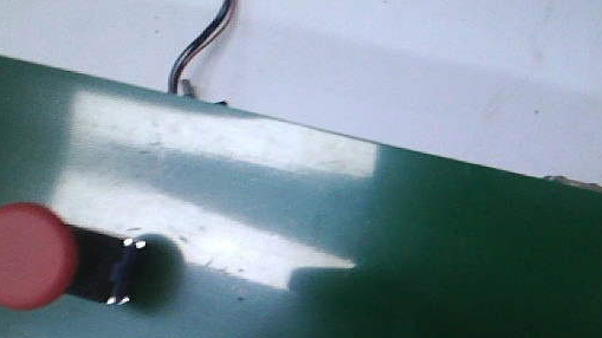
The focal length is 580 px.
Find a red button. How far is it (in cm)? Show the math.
Pixel: (23, 258)
Endpoints: (22, 202), (22, 309)
Apparent span = 309 - 202 = 107 px
Real span ≈ 3.6 cm
Distance = focal length · real span / apparent span = 580 · 3.6 / 107 = 19.5 cm
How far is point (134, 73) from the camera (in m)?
0.346
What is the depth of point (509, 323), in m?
0.266
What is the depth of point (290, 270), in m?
0.272
